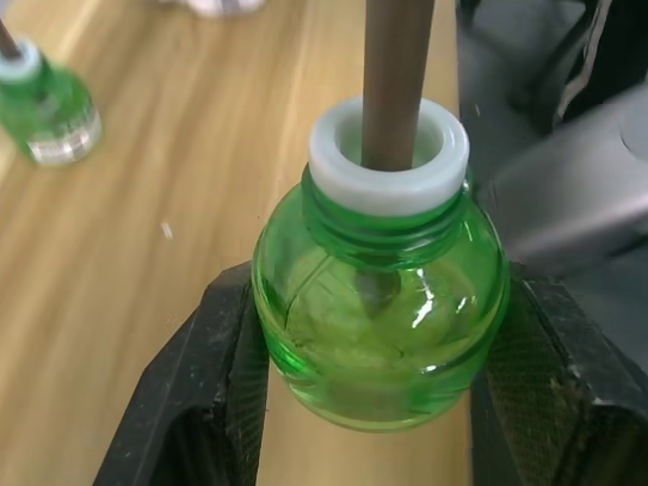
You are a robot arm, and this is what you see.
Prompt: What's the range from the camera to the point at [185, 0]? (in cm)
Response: 29.9 centimeters

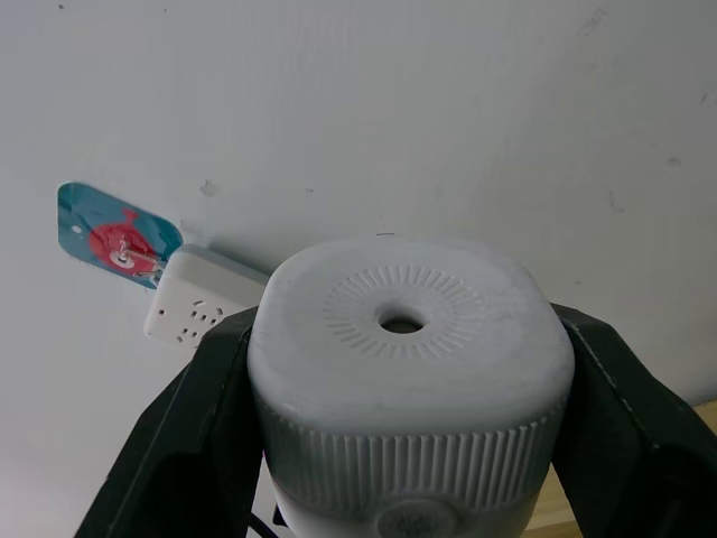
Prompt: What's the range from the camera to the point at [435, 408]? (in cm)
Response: 6.1 centimeters

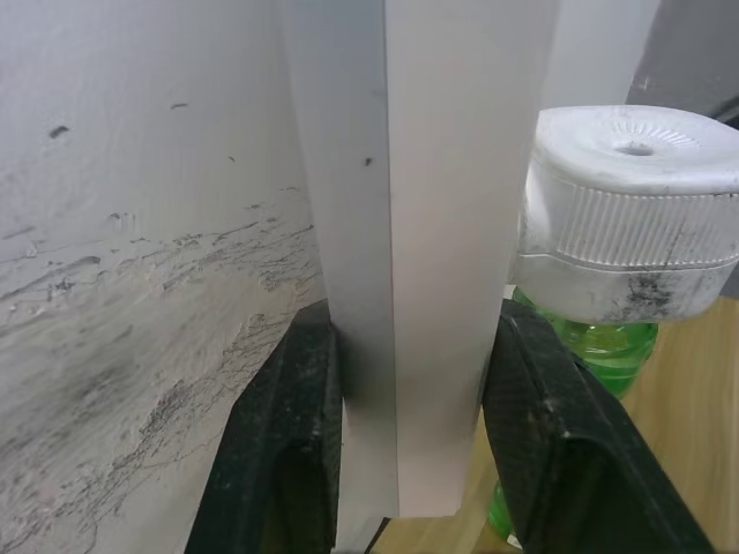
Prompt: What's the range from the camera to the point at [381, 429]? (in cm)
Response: 8.9 centimeters

